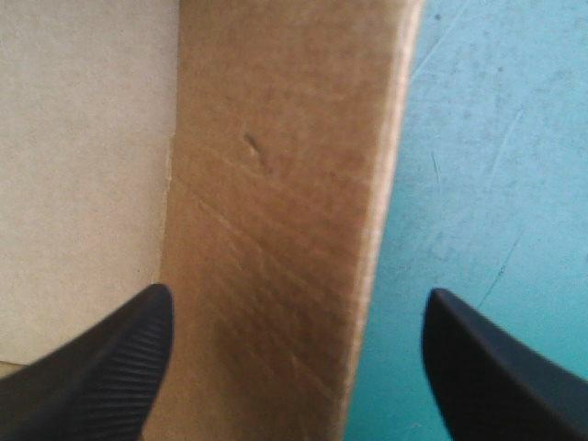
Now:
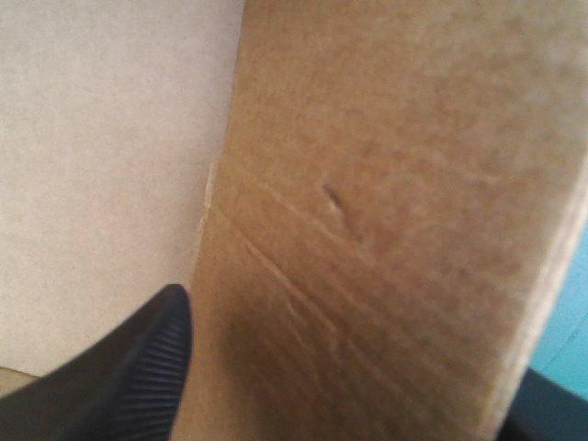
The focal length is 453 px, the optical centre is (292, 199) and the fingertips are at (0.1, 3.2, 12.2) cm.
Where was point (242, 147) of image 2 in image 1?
[188, 119]
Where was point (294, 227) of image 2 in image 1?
[229, 176]
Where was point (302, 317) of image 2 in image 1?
[241, 250]
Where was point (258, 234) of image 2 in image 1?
[206, 191]
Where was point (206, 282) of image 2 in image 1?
[173, 245]
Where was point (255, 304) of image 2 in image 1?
[208, 251]
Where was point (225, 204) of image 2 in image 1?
[181, 173]
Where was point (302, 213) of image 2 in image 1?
[233, 162]
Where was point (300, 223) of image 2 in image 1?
[233, 171]
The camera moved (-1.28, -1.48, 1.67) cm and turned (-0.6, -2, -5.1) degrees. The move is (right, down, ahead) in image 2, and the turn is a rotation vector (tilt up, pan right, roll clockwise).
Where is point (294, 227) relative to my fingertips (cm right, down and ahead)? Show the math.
Same point in image 1: (229, 176)
Lens distortion: small
Without the rotation = (229, 176) rotated by (0.6, 2, 5.1) degrees = (247, 167)
Parallax in y = 167 - 227 = -60 px
Pixels from centre = 167 - 199 = -32 px
Depth = (focal length · move down - pixels from centre · move ahead) / parallax = (453 · (-1.48) - (-32) · 1.67) / (-60) = (-670.44 - (-53.44)) / (-60) = -617 / (-60) = 10.3 cm
Right of the camera = (x - centre x) · depth / focal length = (294 - 292) · 10.3 / 453 = 0.0 cm
Down from the camera = (y - centre y) · depth / focal length = (227 - 199) · 10.3 / 453 = 0.6 cm
Offset = (right, down, depth) - fingertips = (0.0, 0.6, 10.3) - (0.1, 3.2, 12.2) = (-0.1, -2.6, -1.9) cm
If I closed now, would that point be between the fingertips? no
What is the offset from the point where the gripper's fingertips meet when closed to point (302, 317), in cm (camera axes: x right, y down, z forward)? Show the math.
Same point in image 1: (241, 250)
Lens distortion: small
Without the rotation = (241, 250) rotated by (0.6, 2, 5.1) degrees = (253, 241)
Parallax in y = 241 - 317 = -76 px
Pixels from centre = 241 - 199 = 42 px
Depth = (focal length · move down - pixels from centre · move ahead) / parallax = (453 · (-1.48) - 42 · 1.67) / (-76) = (-670.44 - 70.14) / (-76) = -740.58 / (-76) = 9.7 cm
Right of the camera = (x - centre x) · depth / focal length = (302 - 292) · 9.7 / 453 = 0.2 cm
Down from the camera = (y - centre y) · depth / focal length = (317 - 199) · 9.7 / 453 = 2.5 cm
Offset = (right, down, depth) - fingertips = (0.2, 2.5, 9.7) - (0.1, 3.2, 12.2) = (0.1, -0.7, -2.5) cm
If I closed now, would that point be between the fingertips? maybe
